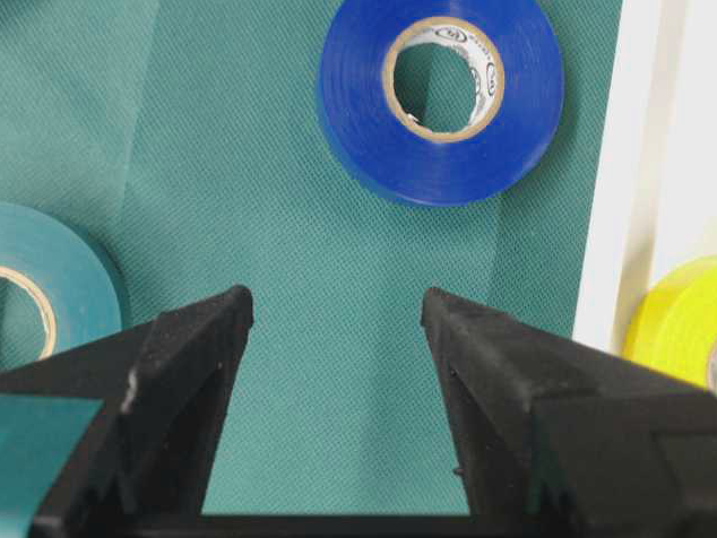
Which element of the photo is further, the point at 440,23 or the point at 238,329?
the point at 440,23

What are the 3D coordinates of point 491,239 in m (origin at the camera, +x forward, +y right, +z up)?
(0.240, 0.043, 0.010)

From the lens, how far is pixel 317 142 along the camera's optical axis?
0.761 feet

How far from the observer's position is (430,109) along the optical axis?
23.7 cm

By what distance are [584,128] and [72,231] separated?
16.3cm

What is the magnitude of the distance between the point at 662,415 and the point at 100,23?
0.655 feet

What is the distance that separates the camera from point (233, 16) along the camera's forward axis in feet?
0.75

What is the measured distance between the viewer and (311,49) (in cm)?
23.1

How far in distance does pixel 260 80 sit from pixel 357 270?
6.6 centimetres

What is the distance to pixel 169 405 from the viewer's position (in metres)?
0.10

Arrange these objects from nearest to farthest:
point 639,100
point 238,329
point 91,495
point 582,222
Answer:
point 91,495 → point 238,329 → point 639,100 → point 582,222

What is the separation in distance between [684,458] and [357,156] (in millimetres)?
151

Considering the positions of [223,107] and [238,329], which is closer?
[238,329]

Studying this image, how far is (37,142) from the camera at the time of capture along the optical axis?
0.720 ft

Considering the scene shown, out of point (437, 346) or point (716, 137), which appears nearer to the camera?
point (437, 346)

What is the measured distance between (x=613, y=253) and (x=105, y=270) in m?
0.14

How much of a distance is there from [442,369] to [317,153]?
0.11 meters

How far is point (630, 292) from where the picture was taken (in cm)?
24.5

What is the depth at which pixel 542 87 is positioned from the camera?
0.22 metres

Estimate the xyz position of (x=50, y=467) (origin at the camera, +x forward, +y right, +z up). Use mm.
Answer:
(76, -32, -21)

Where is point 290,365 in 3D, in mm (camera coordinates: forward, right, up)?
(231, -22, -30)

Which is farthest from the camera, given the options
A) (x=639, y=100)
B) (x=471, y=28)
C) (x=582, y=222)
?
(x=582, y=222)

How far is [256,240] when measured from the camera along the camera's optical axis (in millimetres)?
229
